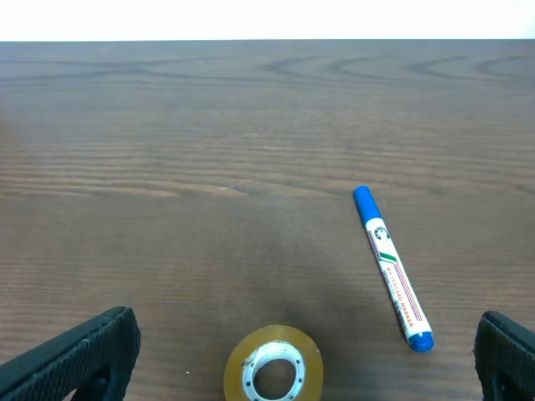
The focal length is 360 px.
**Question:** To move the marker at (410, 315) toward the middle of the image, do I slide it right or left?
**Answer:** left

**Question:** Turned a quarter turn clockwise, would the tape roll at (276, 341) sit above the marker at (410, 315) in the picture?
**Answer:** yes

